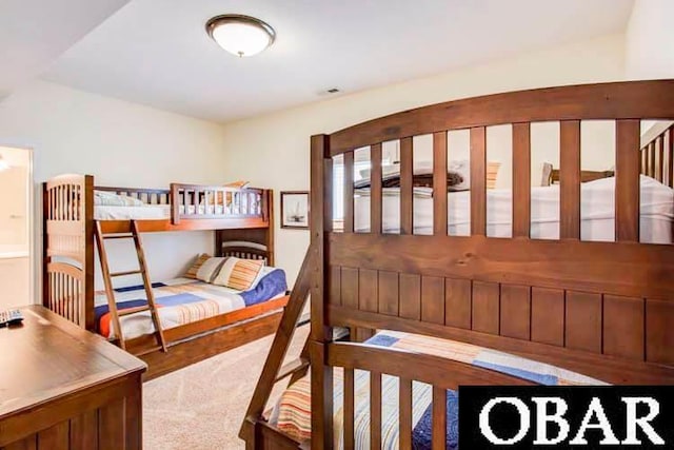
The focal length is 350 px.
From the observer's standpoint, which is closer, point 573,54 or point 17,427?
point 17,427

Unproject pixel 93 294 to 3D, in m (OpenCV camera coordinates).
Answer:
(-1.81, 0.52, 2.62)

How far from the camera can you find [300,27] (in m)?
2.45

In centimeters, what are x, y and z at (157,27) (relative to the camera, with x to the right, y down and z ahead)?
(-124, -136, 244)

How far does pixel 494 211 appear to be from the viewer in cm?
106

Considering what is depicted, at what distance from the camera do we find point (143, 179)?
424 cm

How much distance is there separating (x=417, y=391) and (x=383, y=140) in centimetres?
123

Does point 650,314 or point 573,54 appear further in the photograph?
point 573,54

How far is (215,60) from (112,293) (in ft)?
6.77

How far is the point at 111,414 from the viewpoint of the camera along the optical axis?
1.55 metres

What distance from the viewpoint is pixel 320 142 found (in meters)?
1.41

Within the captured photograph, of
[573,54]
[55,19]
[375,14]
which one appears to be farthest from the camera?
[573,54]

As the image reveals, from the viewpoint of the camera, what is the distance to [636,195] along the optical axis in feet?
2.76

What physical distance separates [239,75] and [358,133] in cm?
248

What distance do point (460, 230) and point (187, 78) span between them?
10.5 feet

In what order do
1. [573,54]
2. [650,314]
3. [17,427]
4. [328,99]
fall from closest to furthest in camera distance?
[650,314]
[17,427]
[573,54]
[328,99]

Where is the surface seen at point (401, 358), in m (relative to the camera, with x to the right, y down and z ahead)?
(0.23, 0.47, 1.23)

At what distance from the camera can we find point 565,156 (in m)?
0.90

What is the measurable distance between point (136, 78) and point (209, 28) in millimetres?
1366

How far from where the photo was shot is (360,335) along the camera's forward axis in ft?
11.2

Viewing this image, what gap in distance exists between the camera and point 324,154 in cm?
142

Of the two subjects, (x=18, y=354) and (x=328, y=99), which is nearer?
(x=18, y=354)

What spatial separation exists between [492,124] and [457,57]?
232 cm
